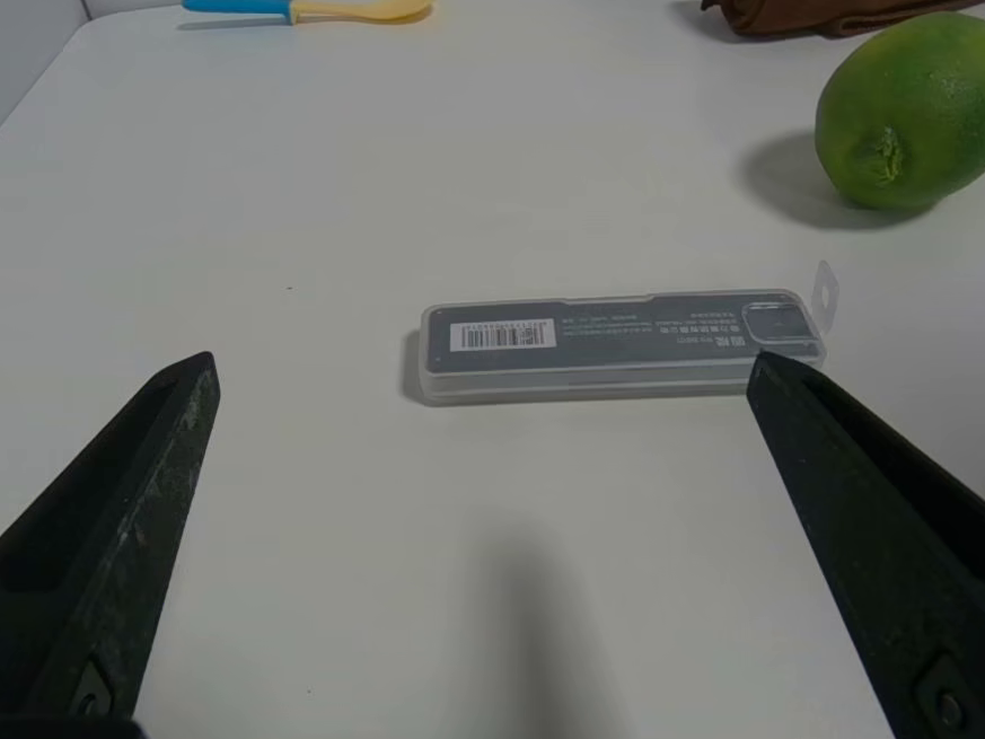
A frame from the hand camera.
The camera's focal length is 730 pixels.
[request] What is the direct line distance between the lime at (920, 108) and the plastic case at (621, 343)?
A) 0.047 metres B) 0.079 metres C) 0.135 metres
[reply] C
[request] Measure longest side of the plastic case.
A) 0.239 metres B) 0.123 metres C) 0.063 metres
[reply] B
